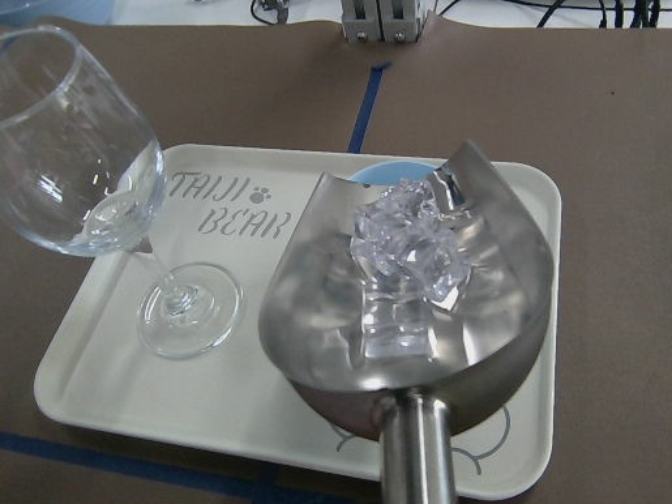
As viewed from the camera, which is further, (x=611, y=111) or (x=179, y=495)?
(x=611, y=111)

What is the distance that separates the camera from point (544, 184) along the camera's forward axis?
40.0 centimetres

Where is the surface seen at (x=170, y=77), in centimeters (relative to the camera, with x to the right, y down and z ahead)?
(-15.0, -15.8, 55.6)

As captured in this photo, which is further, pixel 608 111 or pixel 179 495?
pixel 608 111

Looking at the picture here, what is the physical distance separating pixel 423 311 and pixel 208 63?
46.3cm

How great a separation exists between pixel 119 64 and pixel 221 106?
0.439 feet

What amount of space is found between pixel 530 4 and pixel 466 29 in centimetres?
21.1

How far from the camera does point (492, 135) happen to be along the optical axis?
0.446 m

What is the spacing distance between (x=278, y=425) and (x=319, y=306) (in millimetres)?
202

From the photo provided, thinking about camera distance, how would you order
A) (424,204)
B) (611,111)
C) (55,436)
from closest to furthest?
(424,204) < (55,436) < (611,111)

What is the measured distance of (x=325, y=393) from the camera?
151mm

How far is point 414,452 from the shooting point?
13.1 centimetres

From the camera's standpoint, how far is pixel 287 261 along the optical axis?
0.188 m

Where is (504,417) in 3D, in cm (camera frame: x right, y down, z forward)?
(9.3, 9.1, 32.8)

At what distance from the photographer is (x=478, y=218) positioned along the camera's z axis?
0.605 feet

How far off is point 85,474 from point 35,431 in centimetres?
4.9

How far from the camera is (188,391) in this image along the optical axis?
374mm

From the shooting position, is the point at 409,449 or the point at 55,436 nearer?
the point at 409,449

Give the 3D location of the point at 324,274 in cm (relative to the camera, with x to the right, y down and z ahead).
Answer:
(-0.3, 0.7, 17.8)

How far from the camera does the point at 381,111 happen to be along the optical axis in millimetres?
482

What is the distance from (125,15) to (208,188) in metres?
0.484

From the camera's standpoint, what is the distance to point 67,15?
0.715m

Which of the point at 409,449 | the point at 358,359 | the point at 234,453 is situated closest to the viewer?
the point at 409,449
